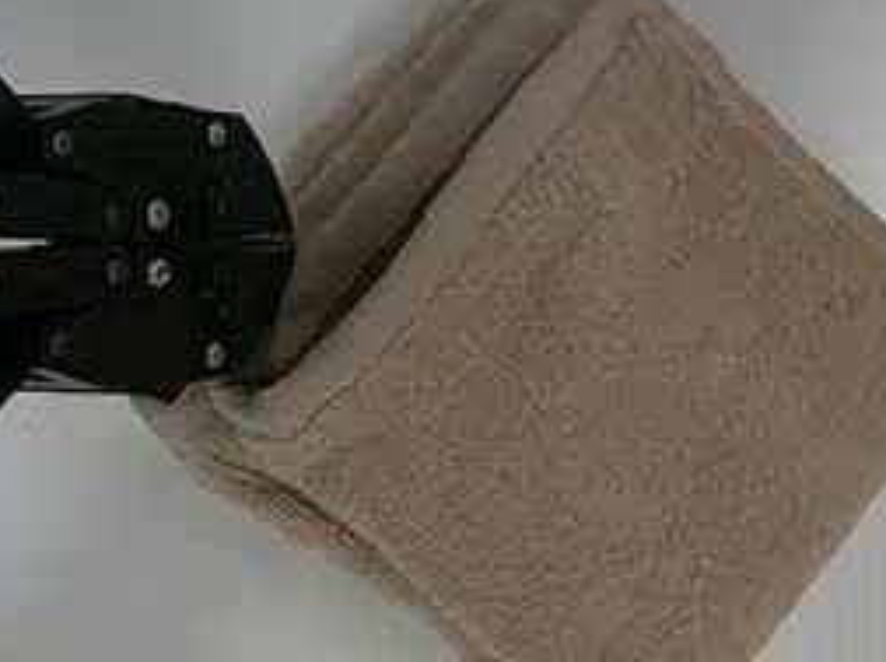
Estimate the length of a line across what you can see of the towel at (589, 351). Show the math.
Physical span: about 22.7 cm
Endpoints: (306, 138), (841, 540)
Apparent span = sqrt((841 - 306)^2 + (540 - 138)^2) = 669 px
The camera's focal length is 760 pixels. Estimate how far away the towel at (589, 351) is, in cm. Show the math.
Depth = focal length * physical span / apparent span = 760 * 22.7 / 669 = 25.8 cm
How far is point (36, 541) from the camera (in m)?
0.22
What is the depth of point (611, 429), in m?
0.24
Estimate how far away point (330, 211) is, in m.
0.23
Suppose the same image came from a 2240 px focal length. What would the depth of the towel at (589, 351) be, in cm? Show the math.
Depth = focal length * physical span / apparent span = 2240 * 22.7 / 669 = 76.0 cm
